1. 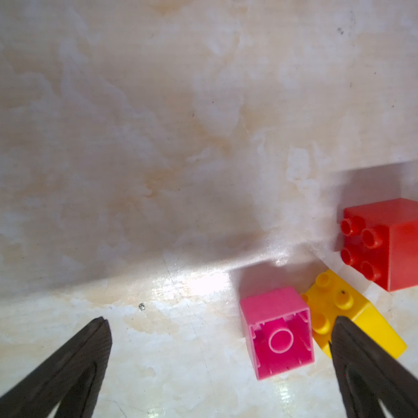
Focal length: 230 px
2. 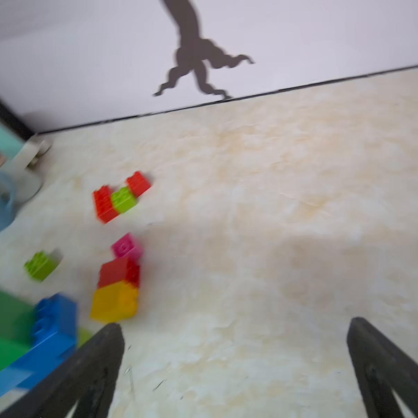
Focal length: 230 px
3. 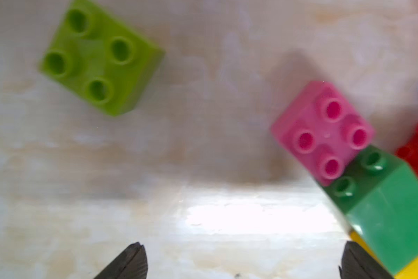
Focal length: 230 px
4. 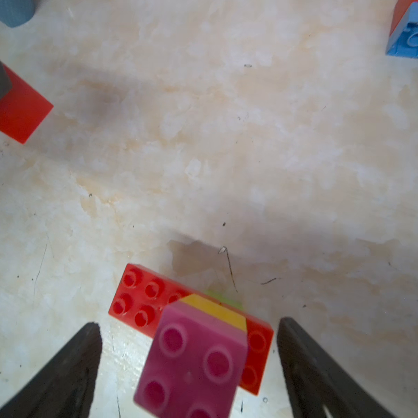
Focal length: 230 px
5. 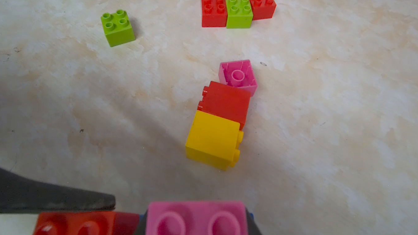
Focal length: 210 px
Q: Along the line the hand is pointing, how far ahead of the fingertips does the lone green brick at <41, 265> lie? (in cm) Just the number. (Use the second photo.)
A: 21.3
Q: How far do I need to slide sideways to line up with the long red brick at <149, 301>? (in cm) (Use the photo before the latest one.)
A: left 2.5
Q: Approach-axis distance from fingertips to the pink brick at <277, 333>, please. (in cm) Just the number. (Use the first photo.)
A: 1.5
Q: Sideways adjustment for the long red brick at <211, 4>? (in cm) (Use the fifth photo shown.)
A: right 1.7
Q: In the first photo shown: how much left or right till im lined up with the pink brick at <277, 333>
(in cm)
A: right 3.0
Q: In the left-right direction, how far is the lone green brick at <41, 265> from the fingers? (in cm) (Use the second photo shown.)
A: left 29.7
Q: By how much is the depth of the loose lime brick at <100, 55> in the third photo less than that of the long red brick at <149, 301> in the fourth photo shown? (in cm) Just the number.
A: 6.0
